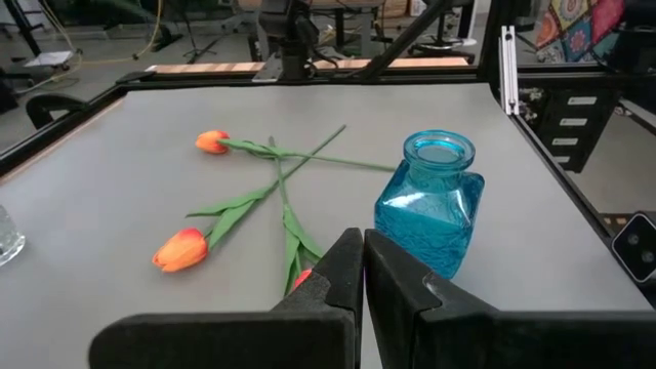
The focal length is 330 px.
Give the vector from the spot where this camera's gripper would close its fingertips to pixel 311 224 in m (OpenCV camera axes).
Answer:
(-0.031, 0.020, 0.242)

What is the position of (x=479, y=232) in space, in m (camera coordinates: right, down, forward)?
(0.147, 0.044, 0.330)

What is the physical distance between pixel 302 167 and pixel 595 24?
3.461 meters

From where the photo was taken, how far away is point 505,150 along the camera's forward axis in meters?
0.442

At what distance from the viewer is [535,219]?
0.339 metres

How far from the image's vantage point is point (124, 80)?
710mm

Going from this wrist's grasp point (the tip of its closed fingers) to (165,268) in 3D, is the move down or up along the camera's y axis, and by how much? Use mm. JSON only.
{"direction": "down", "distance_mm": 51}

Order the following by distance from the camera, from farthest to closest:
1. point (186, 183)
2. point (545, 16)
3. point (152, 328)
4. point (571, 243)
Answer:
1. point (545, 16)
2. point (186, 183)
3. point (571, 243)
4. point (152, 328)

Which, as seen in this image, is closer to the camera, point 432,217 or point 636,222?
point 432,217

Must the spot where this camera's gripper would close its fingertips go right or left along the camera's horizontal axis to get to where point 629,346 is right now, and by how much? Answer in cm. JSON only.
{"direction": "right", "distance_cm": 2.3}

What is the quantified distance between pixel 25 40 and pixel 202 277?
5710mm

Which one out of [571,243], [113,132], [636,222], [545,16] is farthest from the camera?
[545,16]

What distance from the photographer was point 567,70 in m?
0.631

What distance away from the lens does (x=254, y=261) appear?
1.032 ft

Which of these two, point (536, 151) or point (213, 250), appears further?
point (536, 151)

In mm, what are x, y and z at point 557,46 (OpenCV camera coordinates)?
(2183, -1366, 3172)

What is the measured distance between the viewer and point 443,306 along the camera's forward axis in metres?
0.059

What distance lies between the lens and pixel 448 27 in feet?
12.042

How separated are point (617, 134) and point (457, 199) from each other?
2.708 metres

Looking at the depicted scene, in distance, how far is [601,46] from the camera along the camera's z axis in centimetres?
261.4

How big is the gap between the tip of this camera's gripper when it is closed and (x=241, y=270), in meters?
0.226

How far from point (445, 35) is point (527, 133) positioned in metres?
3.727

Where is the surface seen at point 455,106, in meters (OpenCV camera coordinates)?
(0.208, -0.137, 0.552)

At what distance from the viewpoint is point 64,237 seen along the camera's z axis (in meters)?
0.355

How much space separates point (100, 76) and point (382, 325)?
4555mm

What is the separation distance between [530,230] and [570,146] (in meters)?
0.466

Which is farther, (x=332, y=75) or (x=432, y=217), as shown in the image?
(x=332, y=75)
